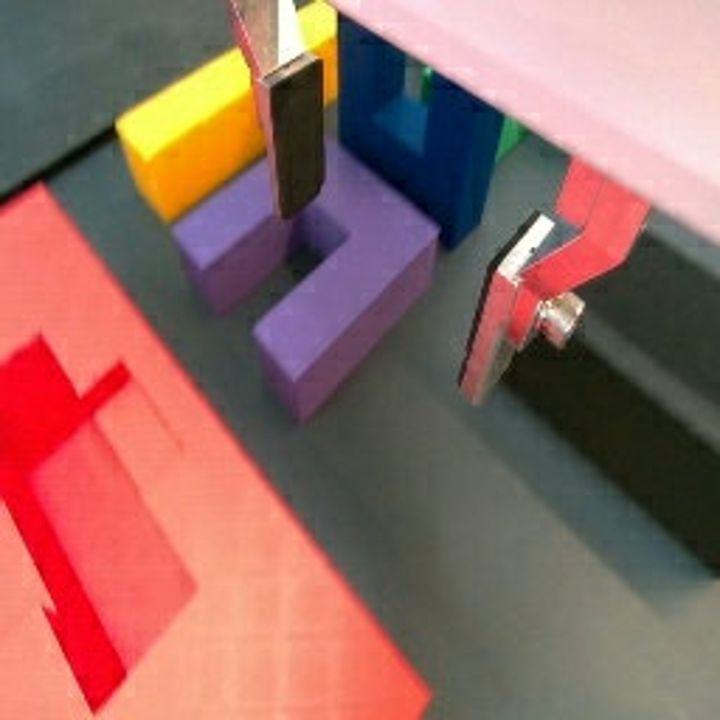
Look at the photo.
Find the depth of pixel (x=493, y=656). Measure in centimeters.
17 centimeters

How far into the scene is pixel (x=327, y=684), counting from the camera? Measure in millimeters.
118 millimeters

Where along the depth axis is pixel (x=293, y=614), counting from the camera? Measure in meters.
0.13 meters

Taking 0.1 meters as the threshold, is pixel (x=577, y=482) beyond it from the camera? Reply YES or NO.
YES

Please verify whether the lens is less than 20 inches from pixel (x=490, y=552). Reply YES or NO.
YES

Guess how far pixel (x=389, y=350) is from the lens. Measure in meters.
0.23 meters

